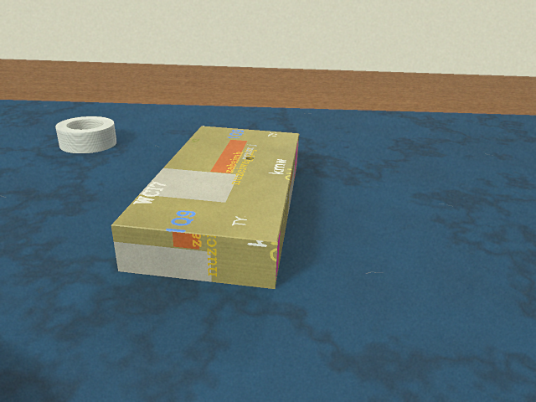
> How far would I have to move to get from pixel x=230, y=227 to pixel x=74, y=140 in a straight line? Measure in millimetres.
224 millimetres
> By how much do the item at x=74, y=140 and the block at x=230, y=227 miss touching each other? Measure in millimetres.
87 millimetres
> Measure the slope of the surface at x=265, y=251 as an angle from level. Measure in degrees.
90 degrees
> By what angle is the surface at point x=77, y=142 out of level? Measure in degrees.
90 degrees
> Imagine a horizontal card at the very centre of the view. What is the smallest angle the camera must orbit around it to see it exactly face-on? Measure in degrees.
63 degrees
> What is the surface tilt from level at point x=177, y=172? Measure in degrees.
0 degrees
